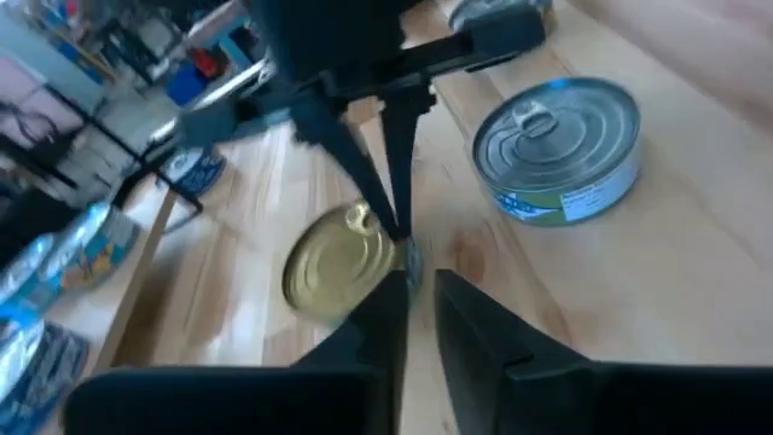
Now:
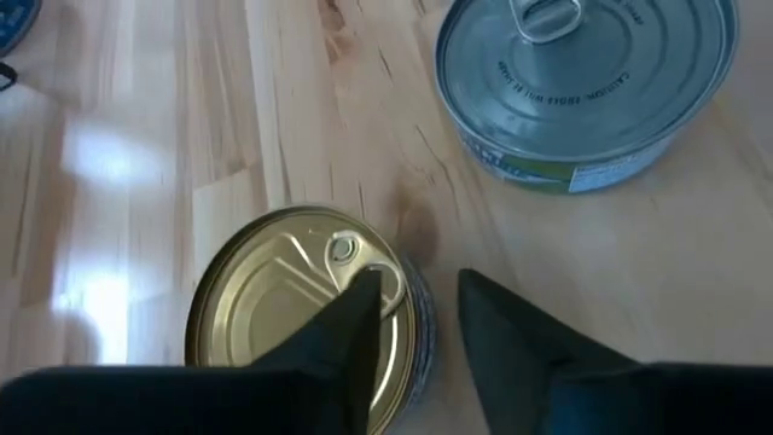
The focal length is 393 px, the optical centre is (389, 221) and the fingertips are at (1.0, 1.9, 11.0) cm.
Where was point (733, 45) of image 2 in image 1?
[640, 117]
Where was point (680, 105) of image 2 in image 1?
[617, 152]
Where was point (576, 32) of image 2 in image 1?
[554, 128]
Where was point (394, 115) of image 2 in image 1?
[453, 198]
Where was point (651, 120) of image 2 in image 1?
[601, 162]
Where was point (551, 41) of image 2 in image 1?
[539, 135]
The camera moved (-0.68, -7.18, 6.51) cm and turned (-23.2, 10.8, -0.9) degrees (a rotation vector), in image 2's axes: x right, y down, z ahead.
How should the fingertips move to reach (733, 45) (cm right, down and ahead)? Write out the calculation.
In image 1: (640, 117)
Lens distortion: small
With the camera's turn undone = (640, 117) rotated by (23.2, -10.8, 0.9) degrees = (587, -58)
Parallax in x = 587 - 733 = -146 px
Pixels from centre = 587 - 389 = 198 px
Depth = (focal length * move right - pixels from centre * move ahead) / parallax = (393 * (-0.68) - 198 * 6.51) / (-146) = (-267.24 - 1288.98) / (-146) = -1556.22 / (-146) = 10.7 cm
Right of the camera = (x - centre x) * depth / focal length = (733 - 389) * 10.7 / 393 = 9.4 cm
Down from the camera = (y - centre y) * depth / focal length = (45 - 221) * 10.7 / 393 = -4.8 cm
From the fingertips = (right, down, depth) - fingertips = (9.4, -4.8, 10.7) - (1.0, 1.9, 11.0) = (8.4, -6.7, -0.3) cm
Between the fingers? no
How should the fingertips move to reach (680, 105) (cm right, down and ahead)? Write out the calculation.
In image 1: (617, 152)
Lens distortion: small
With the camera's turn undone = (617, 152) rotated by (23.2, -10.8, 0.9) degrees = (556, -16)
Parallax in x = 556 - 680 = -124 px
Pixels from centre = 556 - 389 = 167 px
Depth = (focal length * move right - pixels from centre * move ahead) / parallax = (393 * (-0.68) - 167 * 6.51) / (-124) = (-267.24 - 1087.17) / (-124) = -1354.41 / (-124) = 10.9 cm
Right of the camera ≈ 8.2 cm
Down from the camera ≈ -3.3 cm
From the fingertips = (right, down, depth) - fingertips = (8.2, -3.3, 10.9) - (1.0, 1.9, 11.0) = (7.2, -5.2, -0.1) cm
Between the fingers? no
